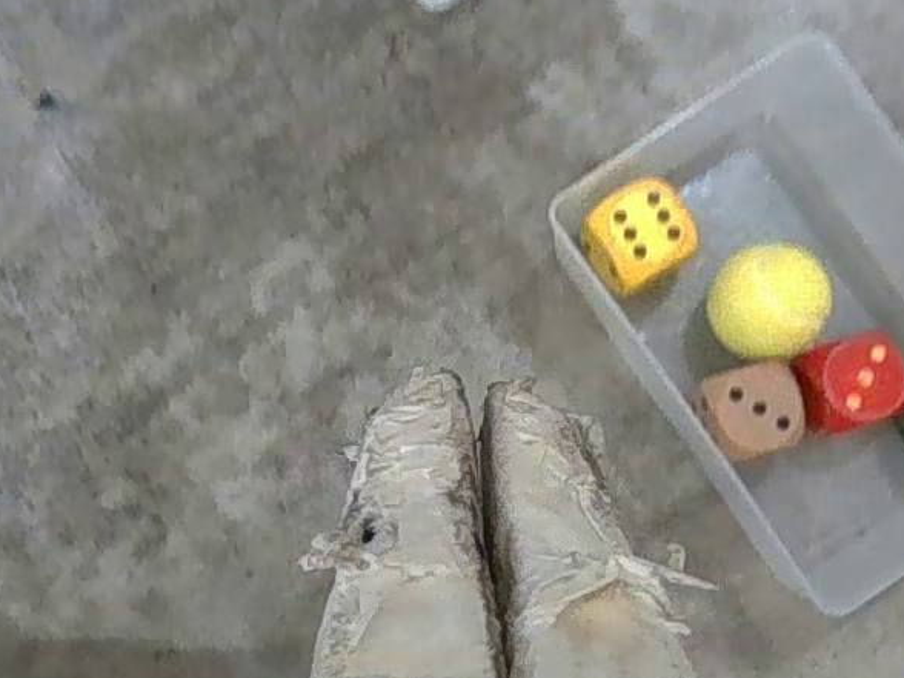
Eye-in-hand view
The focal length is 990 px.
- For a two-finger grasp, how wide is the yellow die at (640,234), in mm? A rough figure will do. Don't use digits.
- Fifty-seven millimetres
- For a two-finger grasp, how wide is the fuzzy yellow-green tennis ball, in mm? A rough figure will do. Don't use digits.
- Sixty-four millimetres
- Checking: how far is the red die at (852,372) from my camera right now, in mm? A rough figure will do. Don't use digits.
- Five hundred thirty-five millimetres
